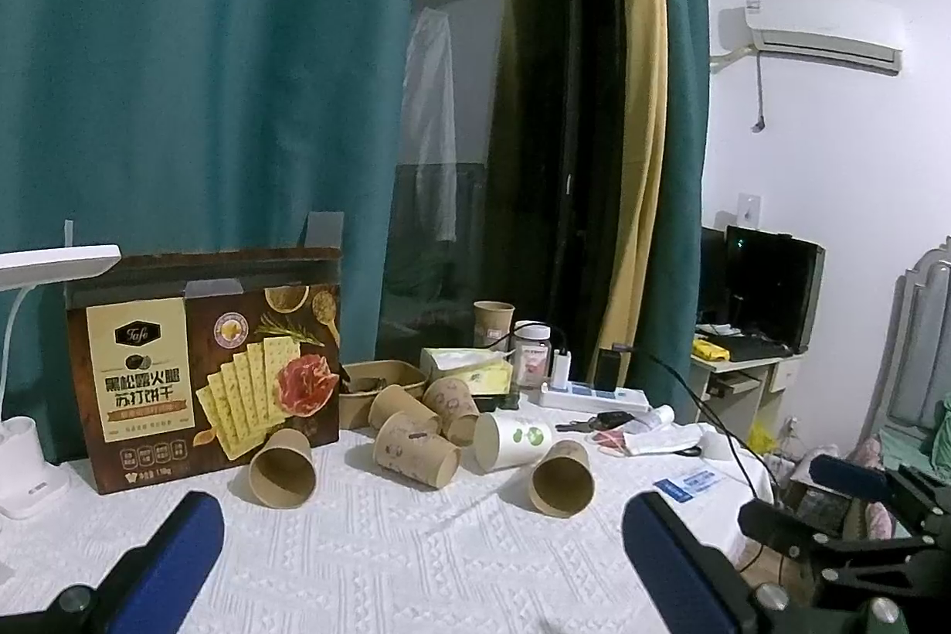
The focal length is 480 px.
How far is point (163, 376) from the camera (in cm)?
46.1
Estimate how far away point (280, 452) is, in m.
0.51
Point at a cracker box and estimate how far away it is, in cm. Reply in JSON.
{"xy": [192, 355], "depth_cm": 47.6}
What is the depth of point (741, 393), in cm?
138.7
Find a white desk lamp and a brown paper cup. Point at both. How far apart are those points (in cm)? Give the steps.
White desk lamp: pixel (29, 484), depth ~ 39.2 cm
Brown paper cup: pixel (407, 449), depth ~ 53.1 cm
Difference in the image plane ~ 43.3 cm
Depth difference = 53.1 - 39.2 = 13.9 cm
Distance = sqrt(difference in the image plane**2 + depth difference**2) = sqrt(43.3**2 + 13.9**2) = 45.5 cm
